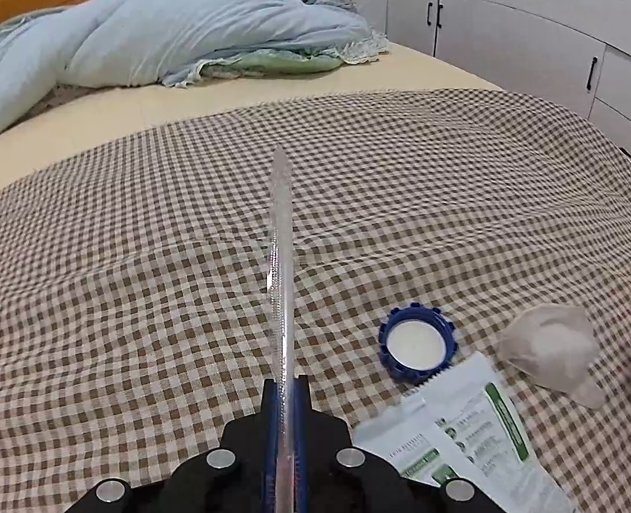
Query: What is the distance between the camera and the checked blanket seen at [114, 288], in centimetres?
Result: 25.6 centimeters
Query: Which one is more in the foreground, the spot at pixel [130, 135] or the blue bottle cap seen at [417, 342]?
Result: the blue bottle cap seen at [417, 342]
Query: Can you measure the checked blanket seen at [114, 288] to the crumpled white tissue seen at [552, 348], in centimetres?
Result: 33.0 centimeters
